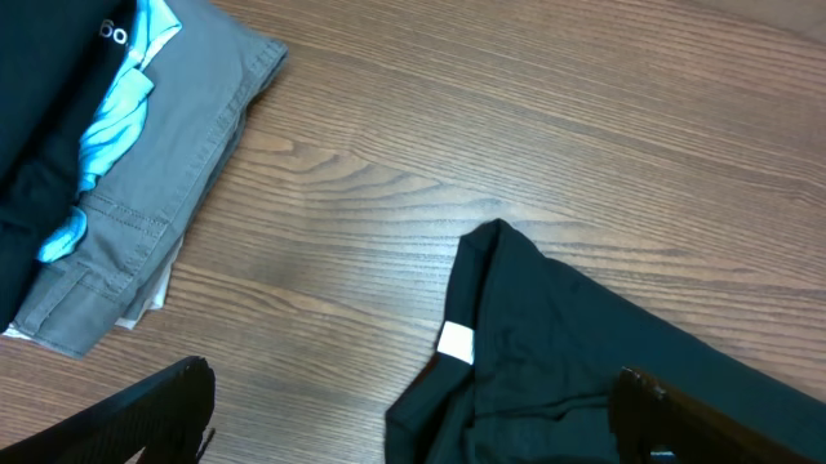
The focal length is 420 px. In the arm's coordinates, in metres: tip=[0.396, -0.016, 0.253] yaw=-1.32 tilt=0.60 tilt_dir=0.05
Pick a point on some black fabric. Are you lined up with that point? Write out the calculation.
Black fabric: at (39, 187)
Going straight down, the gripper lands at: (370, 312)
Error right in the image ≈ -0.196 m
Error up in the image ≈ 0.076 m
Image right, in the arm's axes = (cos(yaw), sin(yaw)) = (cos(-1.32), sin(-1.32)) = (0.248, -0.969)
Image up, in the arm's axes = (-sin(yaw), cos(yaw)) = (0.969, 0.248)
Move = error right · image right + error up · image up = -0.196 · (0.248, -0.969) + 0.076 · (0.969, 0.248) = (0.025, 0.209) m
Goal = tip + move = (0.396, -0.016) + (0.025, 0.209) = (0.421, 0.193) m
Length of the move = √(0.025² + 0.209²) = 0.210 m
Lined up (within 0.02 m)? 0.210 ≥ 0.02, so no
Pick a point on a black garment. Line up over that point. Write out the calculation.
Black garment: at (511, 407)
Going straight down, the gripper lands at: (370, 312)
Error right in the image ≈ 0.120 m
Error up in the image ≈ -0.078 m
Image right, in the arm's axes = (cos(yaw), sin(yaw)) = (cos(-1.32), sin(-1.32)) = (0.248, -0.969)
Image up, in the arm's axes = (-sin(yaw), cos(yaw)) = (0.969, 0.248)
Move = error right · image right + error up · image up = 0.120 · (0.248, -0.969) + (-0.078) · (0.969, 0.248) = (-0.046, -0.136) m
Goal = tip + move = (0.396, -0.016) + (-0.046, -0.136) = (0.350, -0.152) m
Length of the move = √((-0.046)² + (-0.136)²) = 0.144 m
Lined up already (within 0.02 m)? 0.144 ≥ 0.02, so no
